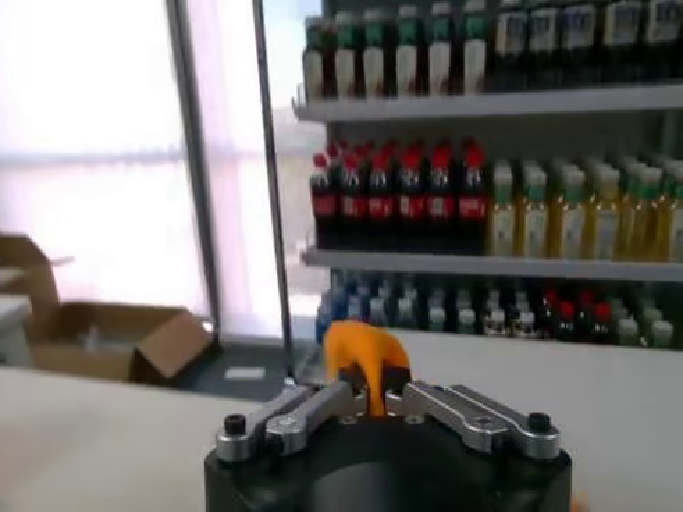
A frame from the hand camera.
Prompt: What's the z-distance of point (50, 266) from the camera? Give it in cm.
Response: ~201.2 cm

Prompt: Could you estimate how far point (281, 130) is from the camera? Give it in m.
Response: ~1.706 m

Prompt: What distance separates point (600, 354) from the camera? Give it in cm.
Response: ~51.6 cm

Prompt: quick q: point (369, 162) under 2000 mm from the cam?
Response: Yes

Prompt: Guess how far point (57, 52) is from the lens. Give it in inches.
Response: ~76.5 in

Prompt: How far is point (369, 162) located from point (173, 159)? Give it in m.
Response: ~1.139 m

